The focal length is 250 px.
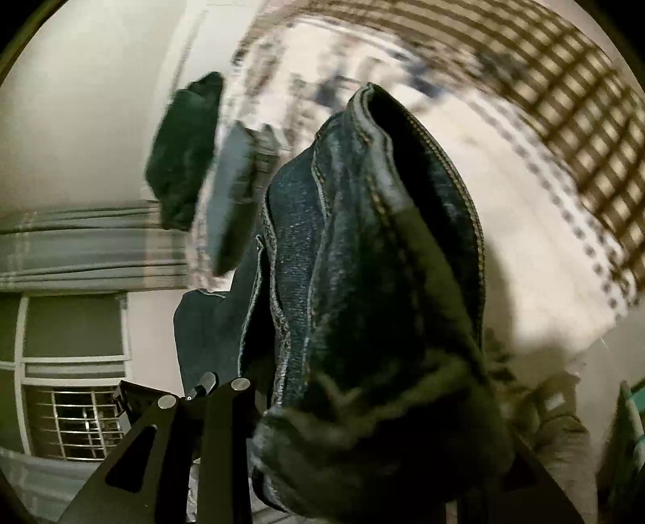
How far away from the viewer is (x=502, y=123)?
0.174 metres

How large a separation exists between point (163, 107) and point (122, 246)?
4.421ft

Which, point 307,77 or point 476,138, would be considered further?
point 307,77

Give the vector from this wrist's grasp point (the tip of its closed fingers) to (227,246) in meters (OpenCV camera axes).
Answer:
(-0.235, -0.107, 0.466)

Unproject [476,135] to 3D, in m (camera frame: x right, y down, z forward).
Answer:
(0.172, -0.154, 0.202)

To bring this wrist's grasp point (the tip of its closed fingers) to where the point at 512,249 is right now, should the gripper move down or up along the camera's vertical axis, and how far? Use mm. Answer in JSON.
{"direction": "up", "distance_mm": 62}

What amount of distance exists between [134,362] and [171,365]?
1.084 feet

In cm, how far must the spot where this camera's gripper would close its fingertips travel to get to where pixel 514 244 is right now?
22.4

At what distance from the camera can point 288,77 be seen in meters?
0.488

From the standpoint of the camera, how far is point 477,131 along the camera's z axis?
0.200 m

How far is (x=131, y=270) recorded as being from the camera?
1.767 m

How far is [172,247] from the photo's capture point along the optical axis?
81.65 inches

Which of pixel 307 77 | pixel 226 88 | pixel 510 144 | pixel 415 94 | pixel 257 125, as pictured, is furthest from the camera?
pixel 226 88

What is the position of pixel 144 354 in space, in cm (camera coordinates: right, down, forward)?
(-138.9, 62.9, 152.0)

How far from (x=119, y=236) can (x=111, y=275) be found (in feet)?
1.513

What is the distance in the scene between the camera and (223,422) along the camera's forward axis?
0.062 meters

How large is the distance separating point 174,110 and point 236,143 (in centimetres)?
145.9

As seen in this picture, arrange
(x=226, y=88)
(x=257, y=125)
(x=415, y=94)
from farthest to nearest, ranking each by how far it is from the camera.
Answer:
(x=226, y=88) > (x=257, y=125) > (x=415, y=94)

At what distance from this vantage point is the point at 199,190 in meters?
1.439

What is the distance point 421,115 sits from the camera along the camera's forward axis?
0.811ft

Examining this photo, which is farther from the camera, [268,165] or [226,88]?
[226,88]

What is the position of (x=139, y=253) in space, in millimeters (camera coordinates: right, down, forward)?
(-1702, -195, 1875)

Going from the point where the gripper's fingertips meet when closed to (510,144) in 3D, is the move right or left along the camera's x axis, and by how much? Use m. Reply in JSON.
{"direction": "right", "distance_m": 0.197}

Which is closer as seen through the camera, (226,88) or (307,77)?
(307,77)

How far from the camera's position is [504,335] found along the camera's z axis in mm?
206

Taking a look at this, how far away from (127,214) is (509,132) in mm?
2952

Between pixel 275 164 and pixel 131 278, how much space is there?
79.76 inches
